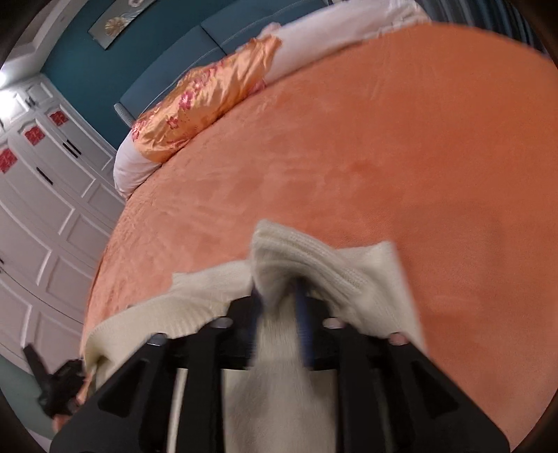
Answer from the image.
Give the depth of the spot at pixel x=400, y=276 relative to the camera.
I'd estimate 0.110 metres.
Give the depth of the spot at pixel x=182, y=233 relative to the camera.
I'd estimate 0.311 metres.
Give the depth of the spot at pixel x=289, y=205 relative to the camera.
I'd estimate 0.207 metres.
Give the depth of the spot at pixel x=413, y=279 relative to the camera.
I'd estimate 0.109 metres.
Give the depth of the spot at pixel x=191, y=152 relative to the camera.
I'd estimate 0.607 metres.
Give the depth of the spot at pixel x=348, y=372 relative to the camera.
I'd estimate 0.053 metres.
